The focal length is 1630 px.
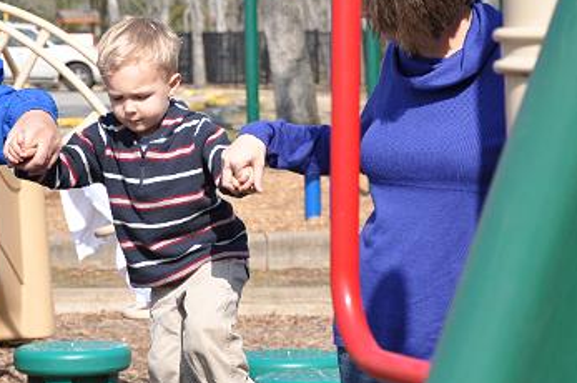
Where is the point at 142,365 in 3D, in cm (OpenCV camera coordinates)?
(-65, 77, 725)

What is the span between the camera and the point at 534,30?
1687mm

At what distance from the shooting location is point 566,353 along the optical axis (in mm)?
1264

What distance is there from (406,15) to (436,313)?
1.60ft

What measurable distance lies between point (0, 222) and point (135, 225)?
3.59 m

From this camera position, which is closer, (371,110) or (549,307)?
(549,307)

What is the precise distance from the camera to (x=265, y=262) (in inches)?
399

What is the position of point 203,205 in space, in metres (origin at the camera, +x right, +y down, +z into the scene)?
(-0.22, 0.04, 4.19)

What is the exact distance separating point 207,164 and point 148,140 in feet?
0.52

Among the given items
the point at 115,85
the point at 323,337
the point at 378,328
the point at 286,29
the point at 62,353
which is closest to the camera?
the point at 378,328

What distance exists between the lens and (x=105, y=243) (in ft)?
33.6

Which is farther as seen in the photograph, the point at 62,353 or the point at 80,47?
the point at 80,47

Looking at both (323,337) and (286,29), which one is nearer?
(323,337)

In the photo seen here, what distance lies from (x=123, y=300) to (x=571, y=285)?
302 inches

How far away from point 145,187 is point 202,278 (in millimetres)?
358

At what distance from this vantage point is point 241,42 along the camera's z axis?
44.7 metres

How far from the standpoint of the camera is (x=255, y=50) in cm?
1148

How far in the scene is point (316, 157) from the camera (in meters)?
3.00

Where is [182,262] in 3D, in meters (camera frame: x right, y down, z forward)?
(-0.28, 0.19, 4.30)

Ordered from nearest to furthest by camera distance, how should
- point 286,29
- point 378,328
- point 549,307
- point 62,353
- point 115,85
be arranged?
point 549,307
point 378,328
point 115,85
point 62,353
point 286,29

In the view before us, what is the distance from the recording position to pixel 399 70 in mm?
2759

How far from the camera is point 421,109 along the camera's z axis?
269 centimetres

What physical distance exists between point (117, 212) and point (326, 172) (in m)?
1.42
